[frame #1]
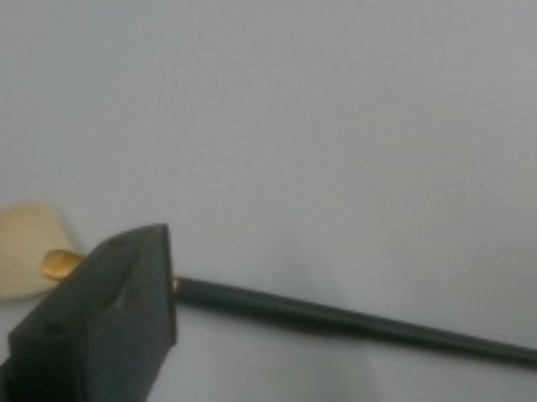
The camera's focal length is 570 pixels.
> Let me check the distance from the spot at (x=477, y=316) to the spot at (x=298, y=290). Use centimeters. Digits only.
5.6
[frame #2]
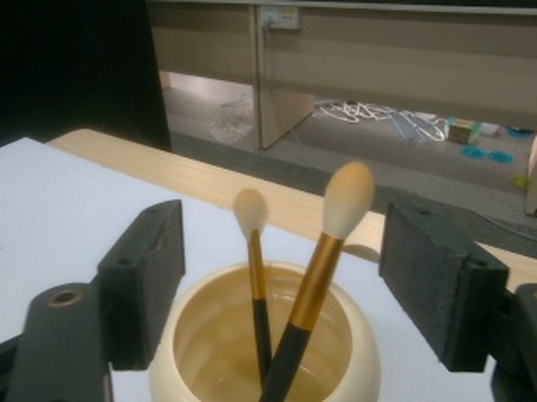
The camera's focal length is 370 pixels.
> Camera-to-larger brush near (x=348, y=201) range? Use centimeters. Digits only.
17.3
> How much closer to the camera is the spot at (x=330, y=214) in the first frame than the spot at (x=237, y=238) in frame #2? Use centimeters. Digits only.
18.0
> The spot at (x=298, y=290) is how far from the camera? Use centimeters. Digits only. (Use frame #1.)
17.0
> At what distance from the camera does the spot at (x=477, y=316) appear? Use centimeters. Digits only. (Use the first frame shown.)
17.0
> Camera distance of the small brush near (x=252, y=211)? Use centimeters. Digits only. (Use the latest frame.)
18.6
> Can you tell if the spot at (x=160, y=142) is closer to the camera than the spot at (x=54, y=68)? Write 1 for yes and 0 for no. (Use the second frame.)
0
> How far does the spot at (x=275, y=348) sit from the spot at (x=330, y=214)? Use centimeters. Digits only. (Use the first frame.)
4.7
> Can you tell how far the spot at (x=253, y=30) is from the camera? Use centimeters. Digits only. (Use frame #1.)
21.6
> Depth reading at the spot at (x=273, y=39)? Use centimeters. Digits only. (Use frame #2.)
158.4
